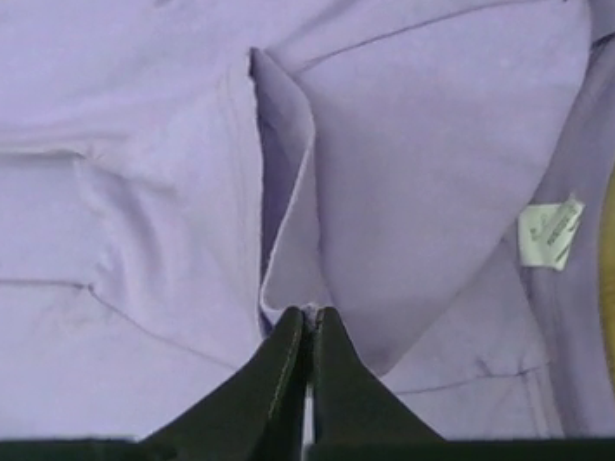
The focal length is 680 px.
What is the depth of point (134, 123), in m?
0.330
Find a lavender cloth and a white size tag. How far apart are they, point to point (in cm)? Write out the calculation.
Lavender cloth: pixel (58, 198), depth ≈ 35.7 cm
White size tag: pixel (546, 227), depth ≈ 25.6 cm
Gap in the image plane ≈ 22.6 cm
Depth gap = 35.7 - 25.6 = 10.1 cm
Distance = sqrt(gap in the image plane^2 + depth gap^2) = sqrt(22.6^2 + 10.1^2) = 24.8 cm
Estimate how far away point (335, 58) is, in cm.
27.9
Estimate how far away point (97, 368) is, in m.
0.348
